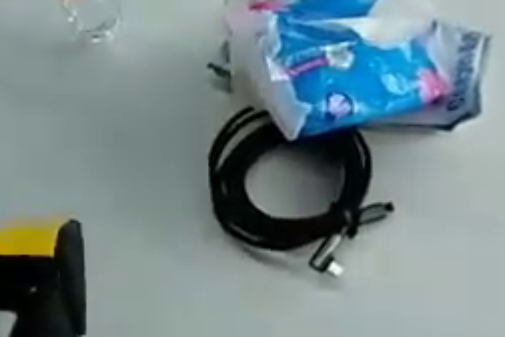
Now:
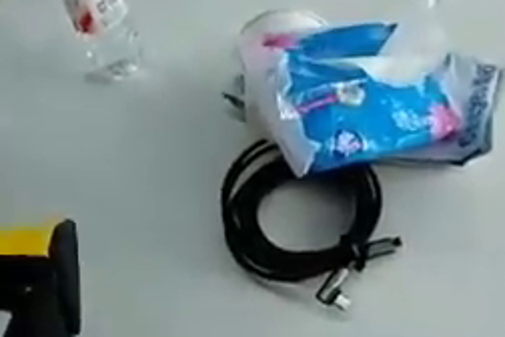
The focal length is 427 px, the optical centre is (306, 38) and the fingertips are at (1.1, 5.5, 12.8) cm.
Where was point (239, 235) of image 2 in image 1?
[227, 204]
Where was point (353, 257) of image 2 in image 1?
[345, 224]
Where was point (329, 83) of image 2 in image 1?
[318, 46]
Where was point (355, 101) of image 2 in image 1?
[344, 64]
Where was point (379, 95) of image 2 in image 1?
[368, 57]
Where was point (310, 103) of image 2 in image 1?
[299, 66]
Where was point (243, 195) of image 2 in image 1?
[230, 164]
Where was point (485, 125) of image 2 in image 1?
[473, 89]
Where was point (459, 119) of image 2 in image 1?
[447, 84]
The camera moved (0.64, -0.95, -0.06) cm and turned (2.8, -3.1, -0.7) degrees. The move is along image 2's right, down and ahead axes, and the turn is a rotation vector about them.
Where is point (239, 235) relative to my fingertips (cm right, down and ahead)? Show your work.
Match in image 1: (227, 204)
Lens distortion: too large to triangulate
Estimated depth ≈ 25.5 cm
Right of the camera ≈ -4.4 cm
Down from the camera ≈ 12.9 cm
Offset = (right, down, depth) - fingertips = (-4.4, 12.9, 25.5) - (1.1, 5.5, 12.8) = (-5.5, 7.4, 12.7) cm
Between the fingers? no
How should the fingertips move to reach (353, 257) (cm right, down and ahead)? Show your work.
Match in image 1: (345, 224)
Lens distortion: too large to triangulate
Estimated depth ≈ 22.7 cm
Right of the camera ≈ 2.8 cm
Down from the camera ≈ 12.9 cm
Offset = (right, down, depth) - fingertips = (2.8, 12.9, 22.7) - (1.1, 5.5, 12.8) = (1.7, 7.4, 9.9) cm
Between the fingers? no
